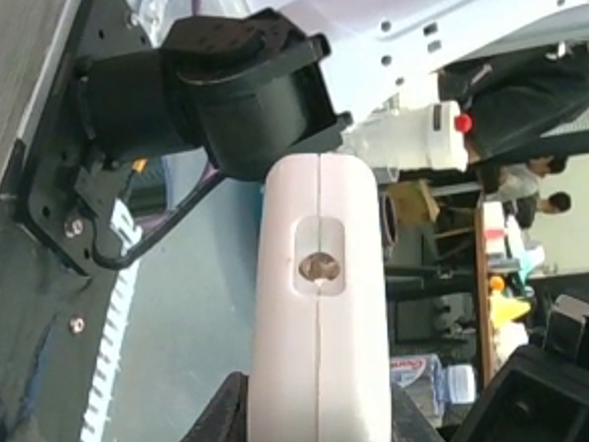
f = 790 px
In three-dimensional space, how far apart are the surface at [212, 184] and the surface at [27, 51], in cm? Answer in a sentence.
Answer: The surface at [27, 51] lies at a distance from the surface at [212, 184] of about 12.7cm.
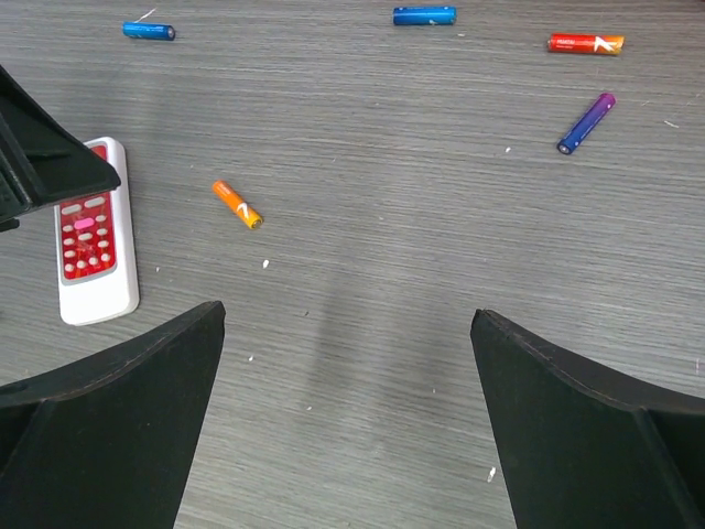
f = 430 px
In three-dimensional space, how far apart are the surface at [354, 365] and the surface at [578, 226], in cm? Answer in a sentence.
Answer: The surface at [578, 226] lies at a distance from the surface at [354, 365] of about 15.8cm.
